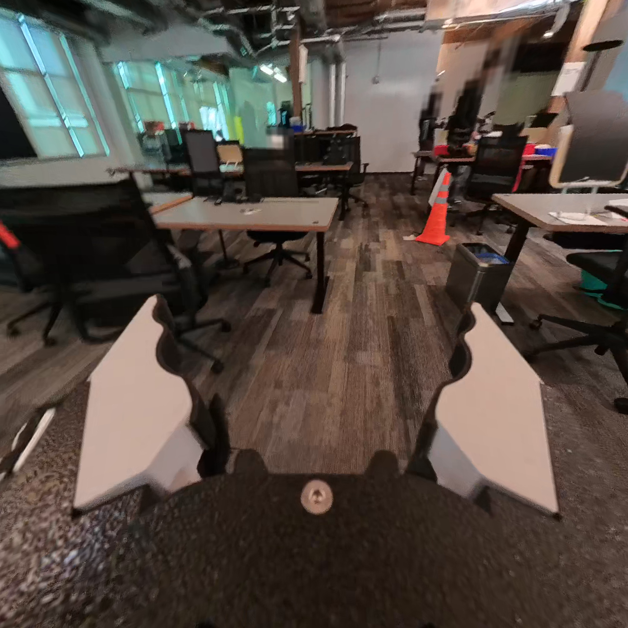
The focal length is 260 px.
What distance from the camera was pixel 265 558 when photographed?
4.2cm

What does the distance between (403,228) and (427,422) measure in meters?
3.81

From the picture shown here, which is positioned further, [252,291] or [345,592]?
[252,291]

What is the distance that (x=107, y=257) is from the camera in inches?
39.43

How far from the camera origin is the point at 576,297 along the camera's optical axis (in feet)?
6.58

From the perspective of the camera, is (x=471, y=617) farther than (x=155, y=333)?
No

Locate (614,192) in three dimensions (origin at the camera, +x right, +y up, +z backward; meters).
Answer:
(3.131, 1.266, -2.746)

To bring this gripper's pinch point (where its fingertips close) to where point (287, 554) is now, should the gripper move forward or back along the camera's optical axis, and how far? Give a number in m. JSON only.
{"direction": "back", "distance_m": 0.109}

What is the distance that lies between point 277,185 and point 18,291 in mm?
2490

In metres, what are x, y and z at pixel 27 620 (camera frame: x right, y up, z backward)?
(-0.043, -0.046, -0.039)

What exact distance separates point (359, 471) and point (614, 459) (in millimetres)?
1010

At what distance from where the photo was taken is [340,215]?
3943 mm

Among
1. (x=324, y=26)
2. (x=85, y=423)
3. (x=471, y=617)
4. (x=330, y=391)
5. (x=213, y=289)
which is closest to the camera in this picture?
(x=471, y=617)

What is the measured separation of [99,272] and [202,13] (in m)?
6.36

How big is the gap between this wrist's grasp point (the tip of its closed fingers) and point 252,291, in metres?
2.15

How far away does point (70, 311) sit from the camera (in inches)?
42.48

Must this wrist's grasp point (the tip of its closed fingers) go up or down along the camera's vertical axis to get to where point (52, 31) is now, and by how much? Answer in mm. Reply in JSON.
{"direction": "up", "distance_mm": 4939}

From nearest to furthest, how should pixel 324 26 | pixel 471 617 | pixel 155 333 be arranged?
pixel 471 617 < pixel 155 333 < pixel 324 26

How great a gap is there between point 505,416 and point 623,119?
2.03 metres

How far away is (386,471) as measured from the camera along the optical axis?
0.06 m

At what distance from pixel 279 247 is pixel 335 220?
1824 mm

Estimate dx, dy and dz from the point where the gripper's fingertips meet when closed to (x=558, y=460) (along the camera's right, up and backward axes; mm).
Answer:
(55, -48, 93)

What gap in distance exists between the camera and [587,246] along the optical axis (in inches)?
53.26

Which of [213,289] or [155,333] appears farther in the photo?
[213,289]

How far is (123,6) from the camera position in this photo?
4136 millimetres

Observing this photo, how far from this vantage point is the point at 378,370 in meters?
1.46

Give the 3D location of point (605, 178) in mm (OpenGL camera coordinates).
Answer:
(1408, 657, -1274)
